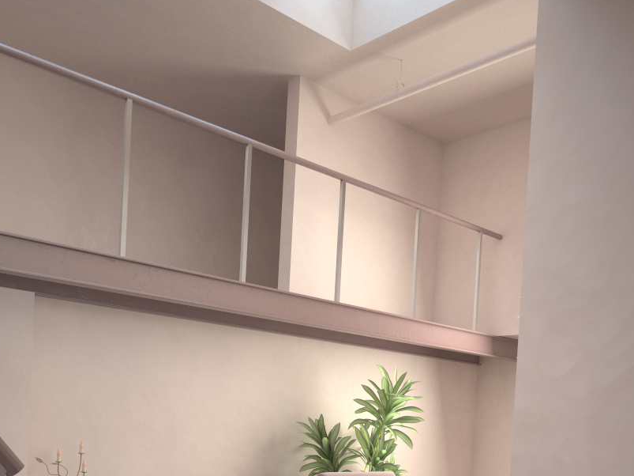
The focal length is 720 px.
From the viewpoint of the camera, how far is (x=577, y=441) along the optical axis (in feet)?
4.01

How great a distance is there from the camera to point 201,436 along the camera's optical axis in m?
5.39

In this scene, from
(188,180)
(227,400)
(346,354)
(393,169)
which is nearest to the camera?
(227,400)

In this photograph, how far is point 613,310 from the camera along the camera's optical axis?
124 centimetres

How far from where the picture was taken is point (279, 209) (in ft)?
28.2

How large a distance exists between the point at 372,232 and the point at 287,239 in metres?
0.99

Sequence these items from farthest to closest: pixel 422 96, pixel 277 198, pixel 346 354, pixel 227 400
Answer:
pixel 277 198 → pixel 422 96 → pixel 346 354 → pixel 227 400

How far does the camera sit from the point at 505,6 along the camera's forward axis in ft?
18.1

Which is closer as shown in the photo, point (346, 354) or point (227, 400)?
point (227, 400)

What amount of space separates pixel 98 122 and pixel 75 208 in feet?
2.79

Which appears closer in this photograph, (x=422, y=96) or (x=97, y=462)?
(x=97, y=462)

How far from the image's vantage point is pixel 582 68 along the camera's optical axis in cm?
142

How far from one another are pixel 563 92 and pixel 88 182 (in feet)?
20.6

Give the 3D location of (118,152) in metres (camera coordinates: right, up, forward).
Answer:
(-1.88, 0.76, 7.42)

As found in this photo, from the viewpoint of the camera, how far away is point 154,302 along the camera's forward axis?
5.33m

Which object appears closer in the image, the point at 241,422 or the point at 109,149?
the point at 241,422

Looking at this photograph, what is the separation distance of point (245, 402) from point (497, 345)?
261 cm

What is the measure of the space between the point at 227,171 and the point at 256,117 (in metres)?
0.80

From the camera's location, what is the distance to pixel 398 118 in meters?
7.40

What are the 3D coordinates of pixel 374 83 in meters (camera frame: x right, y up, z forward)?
(0.51, 1.28, 6.77)

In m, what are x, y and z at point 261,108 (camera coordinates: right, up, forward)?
(-0.51, 1.17, 7.47)

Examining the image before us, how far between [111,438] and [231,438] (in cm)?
99

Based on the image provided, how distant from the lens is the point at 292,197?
6.51 m
